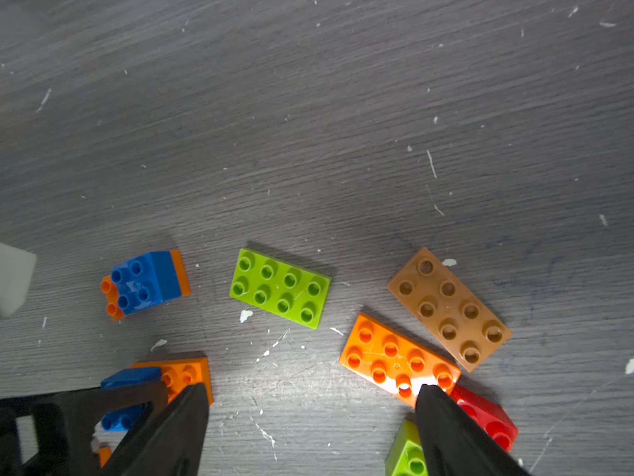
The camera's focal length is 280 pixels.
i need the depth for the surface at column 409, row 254 Maybe 16.9 centimetres.
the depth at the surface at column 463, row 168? About 16.1 centimetres.
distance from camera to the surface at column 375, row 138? It's roughly 17.3 centimetres from the lens.
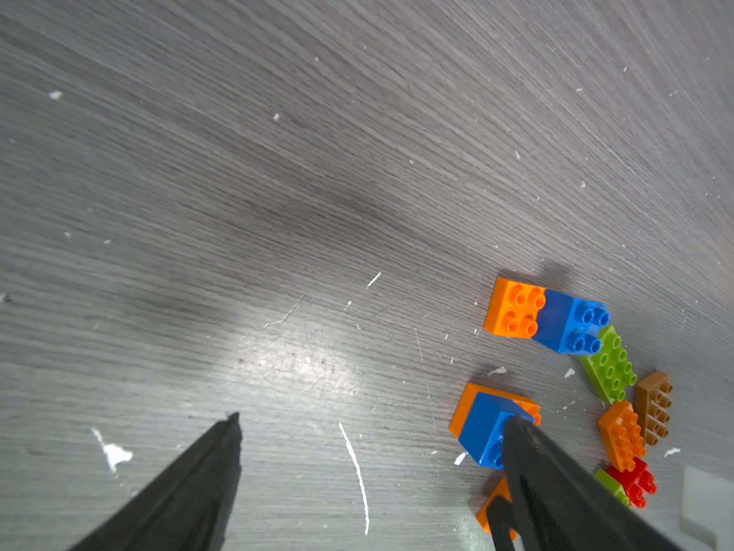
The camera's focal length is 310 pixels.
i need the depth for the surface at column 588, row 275 Maybe 22.2 centimetres.
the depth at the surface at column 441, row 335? About 17.9 centimetres.
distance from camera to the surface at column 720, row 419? It's roughly 38.2 centimetres from the lens.
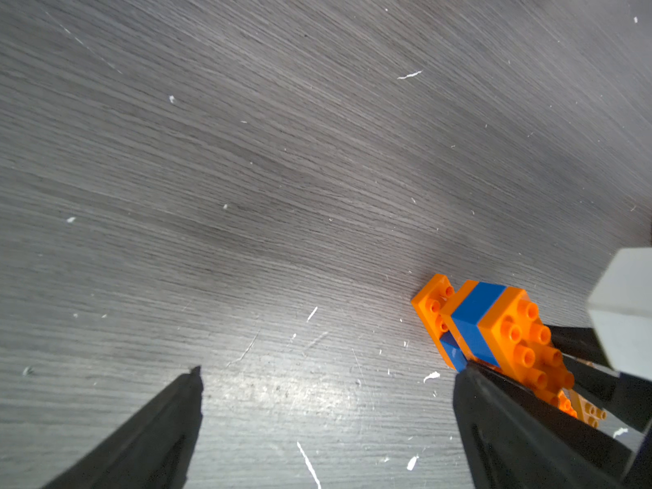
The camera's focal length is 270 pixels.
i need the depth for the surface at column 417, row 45 Maybe 20.1 centimetres.
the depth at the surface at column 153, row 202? About 13.7 centimetres.
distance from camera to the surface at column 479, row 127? It's roughly 22.9 centimetres from the lens.
